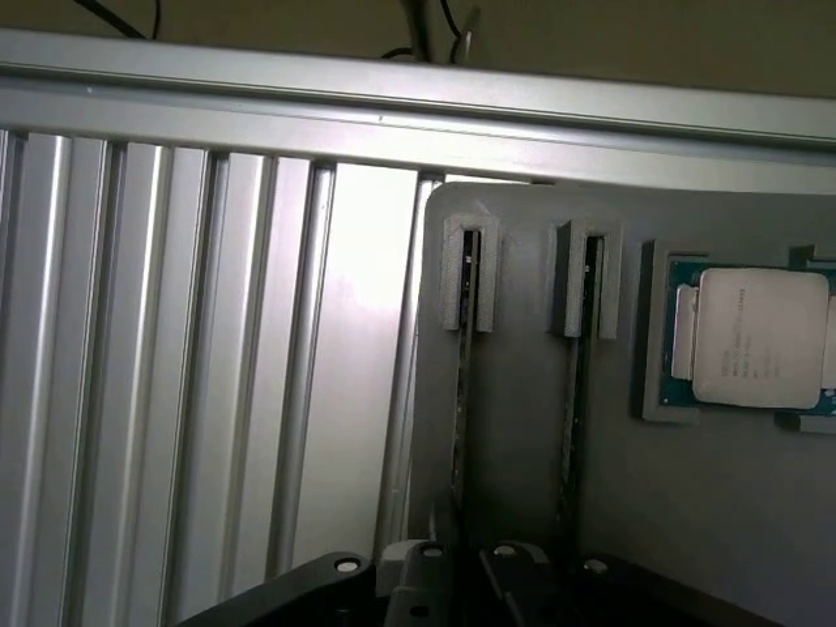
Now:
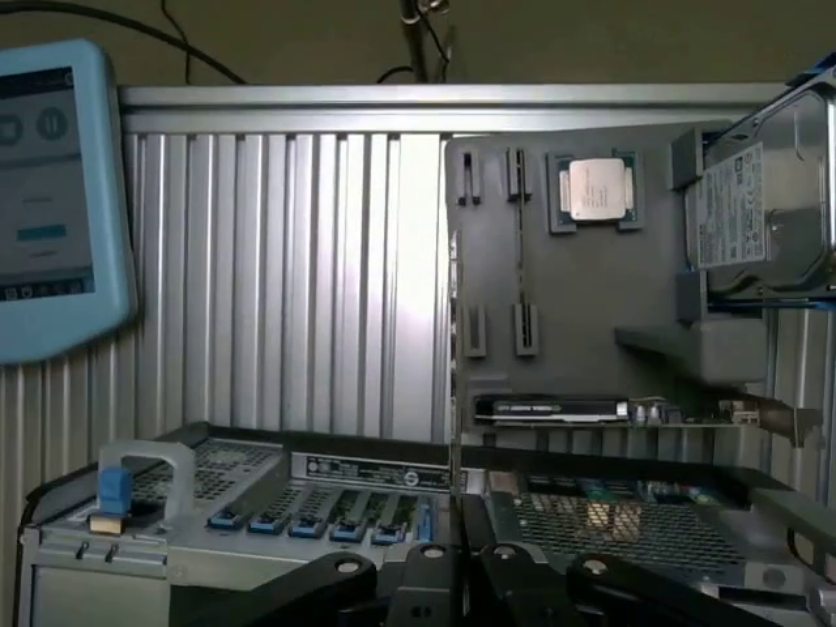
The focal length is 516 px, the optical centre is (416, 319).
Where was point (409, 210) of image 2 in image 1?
[342, 323]
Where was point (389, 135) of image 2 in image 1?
[316, 161]
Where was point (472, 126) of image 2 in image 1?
[488, 160]
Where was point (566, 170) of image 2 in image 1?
[691, 285]
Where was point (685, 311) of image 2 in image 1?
out of view
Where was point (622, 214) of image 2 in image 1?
[811, 402]
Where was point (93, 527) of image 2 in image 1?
out of view
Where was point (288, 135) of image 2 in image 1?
[115, 141]
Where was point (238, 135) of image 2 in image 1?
[16, 130]
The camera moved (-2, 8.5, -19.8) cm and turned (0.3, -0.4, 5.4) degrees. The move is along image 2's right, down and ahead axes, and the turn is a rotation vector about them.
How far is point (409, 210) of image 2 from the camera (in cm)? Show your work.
In image 1: (342, 323)
Lens distortion: small
Corrected for the turn = (342, 323) rotated by (-0.3, 0.4, -5.4) degrees = (346, 332)
Shift in y = 332 - 210 = 122 px
Pixels from centre = 332 - 319 = 13 px
Depth = (focal length * move down - pixels from centre * move ahead) / shift = (516 * 8.5 - 13 * (-19.8)) / 122 = (4386 - (-257.4)) / 122 = 4643.4 / 122 = 38.1 cm
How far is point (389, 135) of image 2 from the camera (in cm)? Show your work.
In image 1: (316, 161)
Lens distortion: small
Corrected for the turn = (316, 161) rotated by (-0.3, 0.4, -5.4) degrees = (306, 174)
Shift in x = 306 - 389 = -83 px
Pixels from centre = 306 - 416 = -110 px
Depth = (focal length * move right - pixels from centre * move ahead) / shift = (516 * (-2) - (-110) * (-19.8)) / (-83) = (-1032 - 2178) / (-83) = -3210 / (-83) = 38.7 cm
